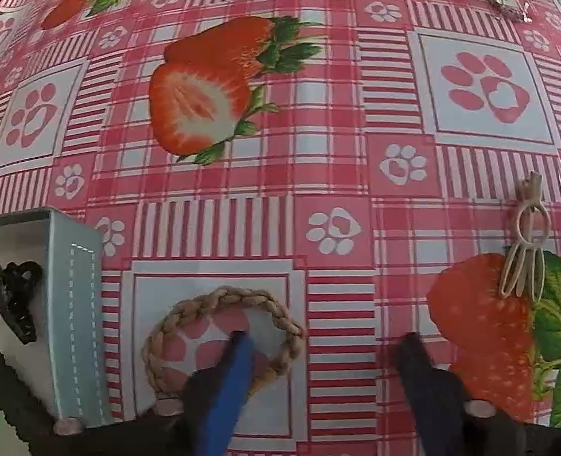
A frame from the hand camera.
Q: I'm trying to tell which is farther from the camera, the spot at column 308, row 145 or the spot at column 78, row 295.
A: The spot at column 308, row 145.
Q: Does the gap between the lens and the spot at column 219, row 336 exceed 7 cm?
A: Yes.
Q: Tell me the distance from the viewpoint to the spot at column 39, row 240.
A: 12.8 cm.
Q: Where along the depth axis is the spot at column 65, row 300, counting from the camera?
A: 10.9 cm.
Q: Is it the case that the spot at column 183, row 26 is closer to the camera than the spot at column 359, row 115?
A: No.
Q: distance from the spot at column 78, row 295 to the spot at column 183, row 26?
A: 14.7 cm.
Q: Please determine how far apart the spot at column 219, row 336 and the spot at column 39, row 240 are.
A: 9.0 cm.
